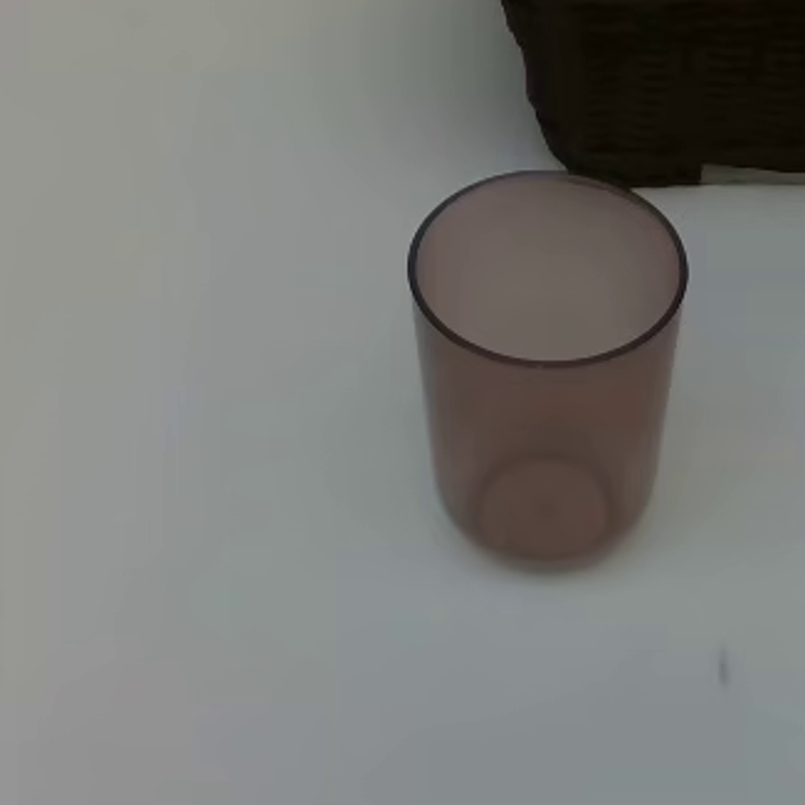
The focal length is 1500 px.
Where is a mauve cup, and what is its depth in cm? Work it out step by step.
Position in the image: (546, 272)
Edge pixels: (548, 174), (548, 564)
Size in pixels = 564 - 174 = 390 px
Physical size ~ 10.9 cm
Distance from the camera = focal length * physical size / size in pixels = 1500 * 10.9 / 390 = 41.9 cm
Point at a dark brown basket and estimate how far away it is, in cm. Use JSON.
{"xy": [788, 43], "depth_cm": 48.0}
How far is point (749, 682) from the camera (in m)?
0.422
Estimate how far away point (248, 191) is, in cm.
53.5
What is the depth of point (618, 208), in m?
0.397
